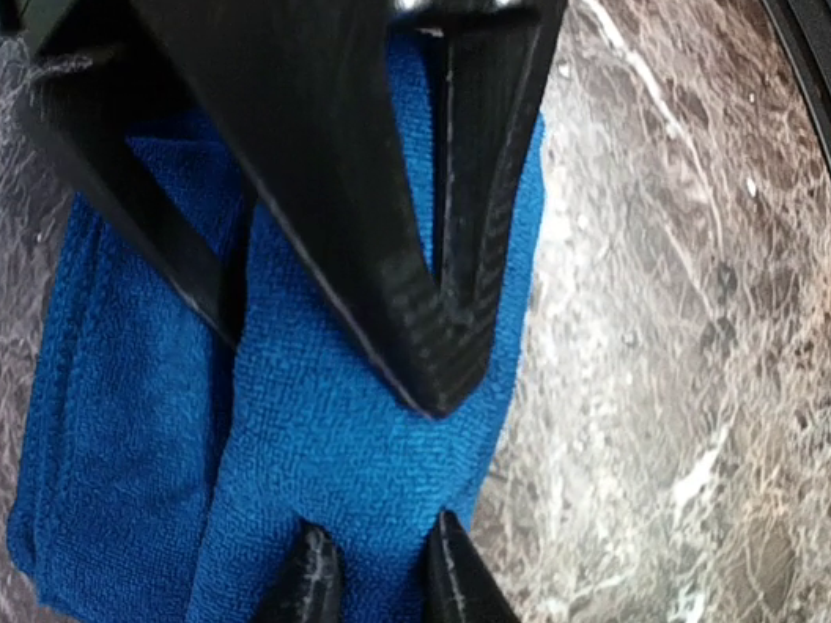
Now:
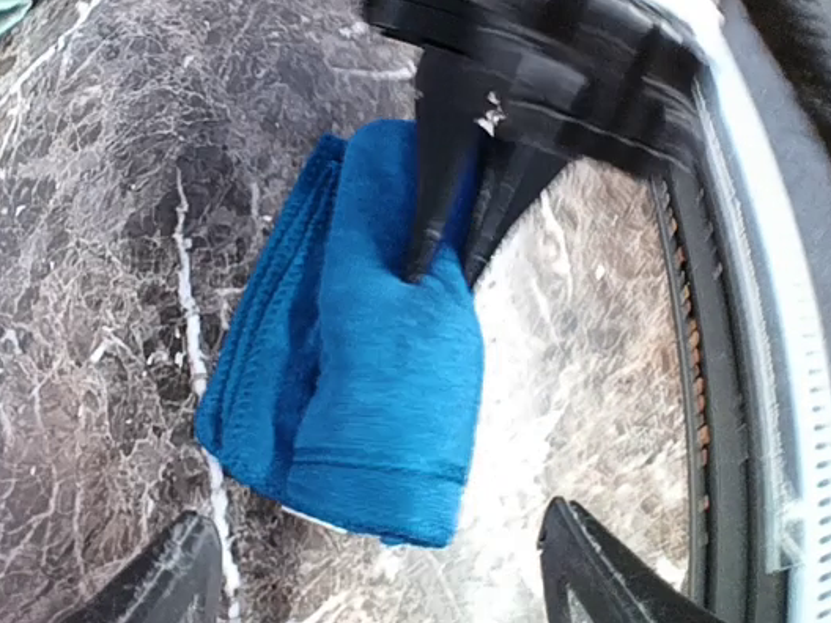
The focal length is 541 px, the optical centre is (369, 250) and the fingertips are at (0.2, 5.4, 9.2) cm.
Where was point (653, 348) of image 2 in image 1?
[830, 289]
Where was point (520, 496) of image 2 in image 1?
[686, 554]
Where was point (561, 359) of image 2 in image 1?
[722, 343]
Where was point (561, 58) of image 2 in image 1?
out of view
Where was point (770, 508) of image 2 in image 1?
out of view
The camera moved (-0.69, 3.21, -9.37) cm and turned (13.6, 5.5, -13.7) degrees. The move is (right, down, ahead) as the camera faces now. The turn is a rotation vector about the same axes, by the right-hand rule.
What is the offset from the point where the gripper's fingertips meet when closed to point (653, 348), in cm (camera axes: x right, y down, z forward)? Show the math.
In image 1: (830, 289)
Lens distortion: too large to triangulate
Depth ~ 22.9 cm
Right of the camera ~ 13.5 cm
Down from the camera ~ 4.6 cm
From the fingertips = (right, down, depth) - fingertips = (13.5, 4.6, 22.9) - (0.2, 5.4, 9.2) = (13.3, -0.8, 13.7) cm
Between the fingers? no
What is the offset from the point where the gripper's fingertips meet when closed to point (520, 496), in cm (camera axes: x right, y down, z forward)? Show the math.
In image 1: (686, 554)
Lens distortion: too large to triangulate
Depth ~ 19.2 cm
Right of the camera ~ 5.9 cm
Down from the camera ~ 9.7 cm
From the fingertips = (right, down, depth) - fingertips = (5.9, 9.7, 19.2) - (0.2, 5.4, 9.2) = (5.7, 4.3, 10.0) cm
Between the fingers? no
